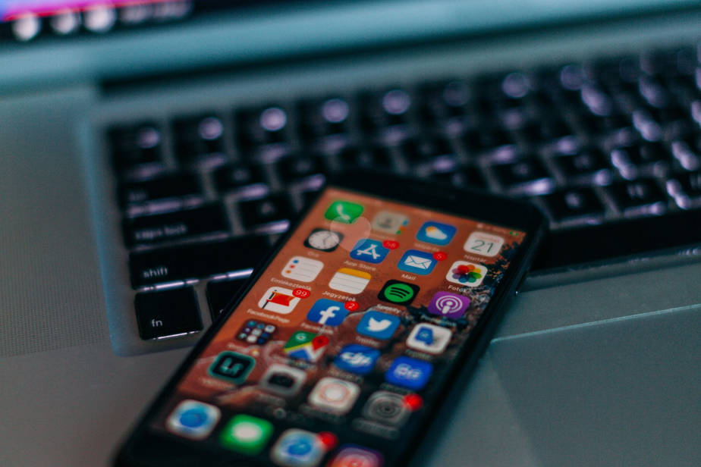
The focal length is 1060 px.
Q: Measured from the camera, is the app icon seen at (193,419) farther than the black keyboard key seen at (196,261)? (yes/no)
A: No.
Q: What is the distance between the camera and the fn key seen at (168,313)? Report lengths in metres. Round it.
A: 0.24 m.
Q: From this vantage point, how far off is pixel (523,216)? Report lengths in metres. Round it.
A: 0.26 m.
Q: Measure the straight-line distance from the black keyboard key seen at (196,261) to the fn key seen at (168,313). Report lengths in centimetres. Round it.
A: 2 cm.
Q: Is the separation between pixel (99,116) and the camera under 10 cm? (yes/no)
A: No.
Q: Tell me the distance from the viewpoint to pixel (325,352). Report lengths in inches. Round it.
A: 9 in.
